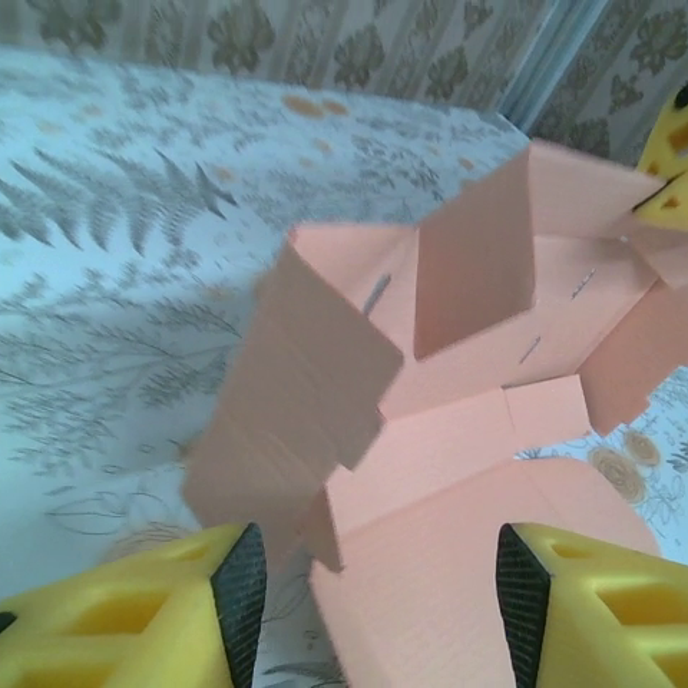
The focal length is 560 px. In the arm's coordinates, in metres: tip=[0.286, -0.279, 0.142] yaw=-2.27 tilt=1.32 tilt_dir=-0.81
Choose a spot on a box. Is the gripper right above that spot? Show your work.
Box: at (469, 387)
Spot straight below the gripper: below the image
Error right in the image: about 0.080 m
Error up in the image: about 0.139 m
Image right, in the arm's axes = (cos(yaw), sin(yaw)) = (cos(-2.27), sin(-2.27)) = (-0.644, -0.765)
Image up, in the arm's axes = (-sin(yaw), cos(yaw)) = (0.765, -0.644)
Move = error right * image right + error up * image up = 0.080 * (-0.644, -0.765) + 0.139 * (0.765, -0.644) = (0.055, -0.151) m
Target = tip + move = (0.286, -0.279) + (0.055, -0.151) = (0.341, -0.430) m
Distance to move = sqrt(0.055^2 + (-0.151)^2) = 0.161 m
Lined up (within 0.02 m)? 0.161 >= 0.02, so no
